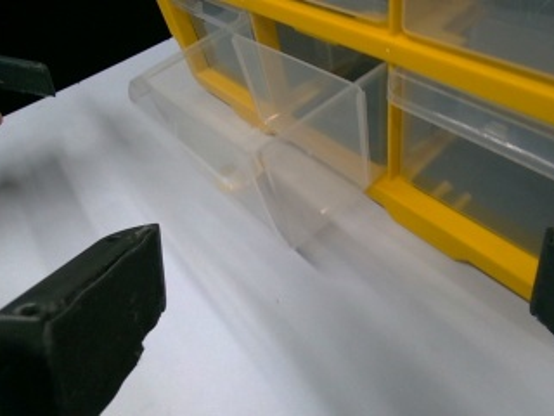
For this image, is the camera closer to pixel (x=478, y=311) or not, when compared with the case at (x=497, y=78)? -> No
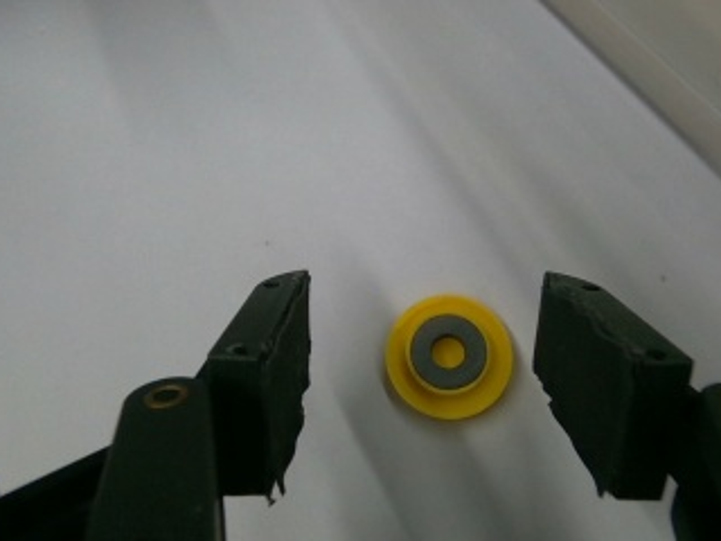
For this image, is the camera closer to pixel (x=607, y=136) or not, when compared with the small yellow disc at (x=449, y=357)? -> No
